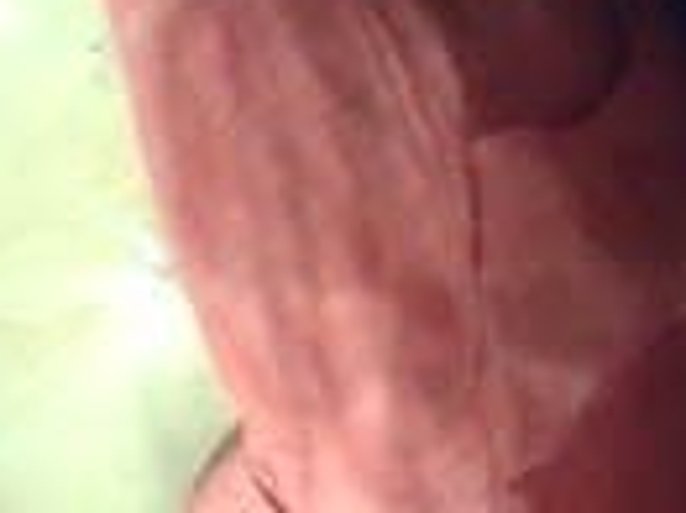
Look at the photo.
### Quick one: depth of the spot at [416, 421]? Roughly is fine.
0.08m

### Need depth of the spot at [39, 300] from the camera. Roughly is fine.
0.07m

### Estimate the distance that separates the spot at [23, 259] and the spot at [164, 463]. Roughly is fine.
0.07m

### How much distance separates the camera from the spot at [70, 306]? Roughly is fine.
0.07m

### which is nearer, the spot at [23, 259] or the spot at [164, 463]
The spot at [23, 259]

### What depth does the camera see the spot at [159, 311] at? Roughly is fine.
0.08m

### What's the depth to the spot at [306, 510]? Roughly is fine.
0.09m

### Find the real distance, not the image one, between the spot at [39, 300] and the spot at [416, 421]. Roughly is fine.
0.09m

